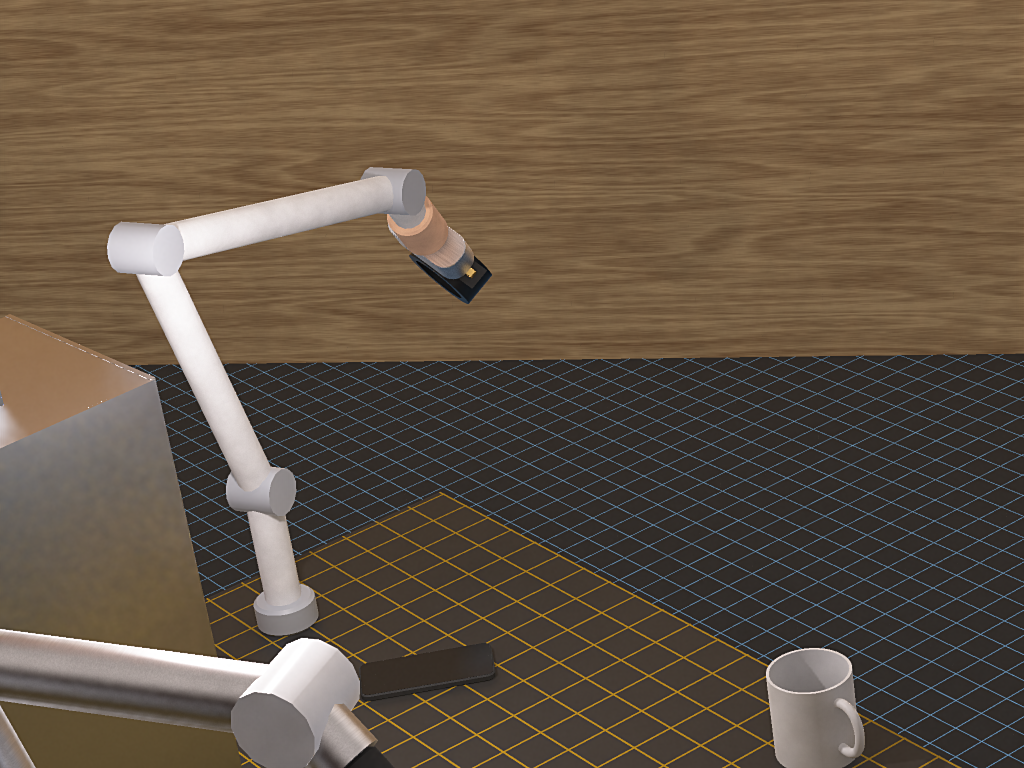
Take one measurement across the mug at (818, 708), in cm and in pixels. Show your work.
Real span ≈ 9.0 cm
Endpoints: (771, 714), (855, 704)
Apparent span = √((855 - 771)² + (714 - 704)²) = 85 px
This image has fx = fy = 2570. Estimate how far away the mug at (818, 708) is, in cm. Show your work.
Depth = focal length × real span / apparent span = 2570 × 9.0 / 85 = 272.1 cm
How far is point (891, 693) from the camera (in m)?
3.984
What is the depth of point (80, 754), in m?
2.644
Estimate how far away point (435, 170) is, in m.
5.181
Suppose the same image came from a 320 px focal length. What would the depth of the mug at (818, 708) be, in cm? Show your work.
Depth = focal length × real span / apparent span = 320 × 9.0 / 85 = 33.9 cm
